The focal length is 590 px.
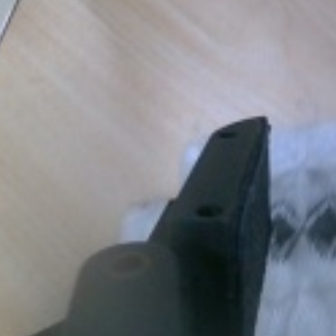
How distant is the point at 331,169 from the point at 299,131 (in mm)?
16

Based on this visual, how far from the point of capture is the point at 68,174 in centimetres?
18.2

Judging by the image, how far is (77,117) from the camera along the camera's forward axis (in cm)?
18.9

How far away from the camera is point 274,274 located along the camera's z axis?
157 millimetres

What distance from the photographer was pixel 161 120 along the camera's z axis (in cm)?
18.4

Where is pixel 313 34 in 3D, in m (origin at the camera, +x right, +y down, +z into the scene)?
(0.047, -0.044, 0.186)

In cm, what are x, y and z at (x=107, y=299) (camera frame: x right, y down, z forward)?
(-0.6, 1.4, 6.8)

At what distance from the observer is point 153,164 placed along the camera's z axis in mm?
179

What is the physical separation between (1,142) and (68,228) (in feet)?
0.12

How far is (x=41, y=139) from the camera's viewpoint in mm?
189

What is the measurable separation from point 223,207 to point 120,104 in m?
0.12

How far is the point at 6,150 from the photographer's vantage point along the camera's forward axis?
189 millimetres

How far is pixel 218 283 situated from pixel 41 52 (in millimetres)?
143

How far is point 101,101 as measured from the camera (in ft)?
0.62

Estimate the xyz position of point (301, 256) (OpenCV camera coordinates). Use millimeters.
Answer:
(36, 24, 158)

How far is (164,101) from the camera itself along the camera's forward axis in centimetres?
18.6
